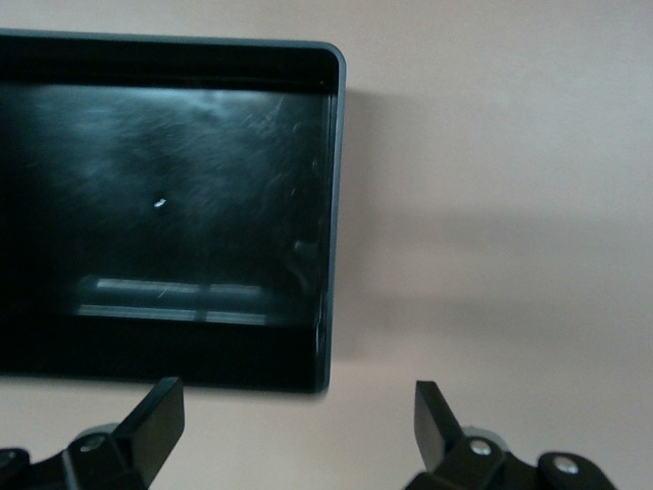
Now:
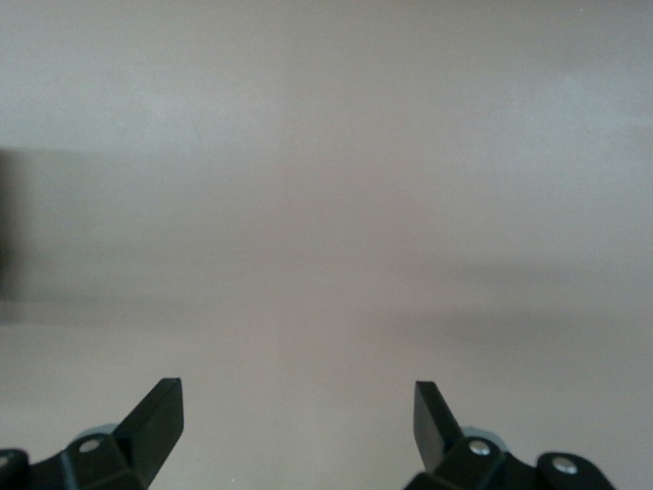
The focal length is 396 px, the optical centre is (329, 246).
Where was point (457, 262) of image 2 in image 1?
[505, 296]
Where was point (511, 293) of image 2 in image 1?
[578, 342]
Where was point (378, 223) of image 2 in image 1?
[392, 233]
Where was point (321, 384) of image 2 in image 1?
[299, 448]
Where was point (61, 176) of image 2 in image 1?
out of view
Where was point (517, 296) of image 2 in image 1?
[586, 346]
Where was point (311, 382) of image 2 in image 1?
[285, 445]
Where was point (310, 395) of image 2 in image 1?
[283, 461]
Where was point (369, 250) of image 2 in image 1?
[377, 273]
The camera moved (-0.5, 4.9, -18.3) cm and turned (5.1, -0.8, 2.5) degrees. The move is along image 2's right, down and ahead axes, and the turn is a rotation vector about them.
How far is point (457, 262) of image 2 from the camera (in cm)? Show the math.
Match in image 1: (505, 296)
Lens distortion: small
With the camera's turn undone = (505, 296) rotated by (-5.1, 0.8, -2.5) degrees = (517, 325)
Shift in y = 325 − 262 = 63 px
Pixels from centre = 325 − 246 = 79 px
Depth = (focal length × move down − pixels from centre × move ahead) / shift = (396 × 4.9 − 79 × (-18.3)) / 63 = (1940.4 − (-1445.7)) / 63 = 3386.1 / 63 = 53.7 cm
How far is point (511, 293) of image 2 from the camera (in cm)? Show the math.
Match in image 1: (578, 342)
Lens distortion: small
With the camera's turn undone = (578, 342) rotated by (-5.1, 0.8, -2.5) degrees = (597, 370)
Shift in x = 597 − 511 = 86 px
Pixels from centre = 597 − 329 = 268 px
Depth = (focal length × move right − pixels from centre × move ahead) / shift = (396 × (-0.5) − 268 × (-18.3)) / 86 = (-198 − (-4904.4)) / 86 = 4706.4 / 86 = 54.7 cm
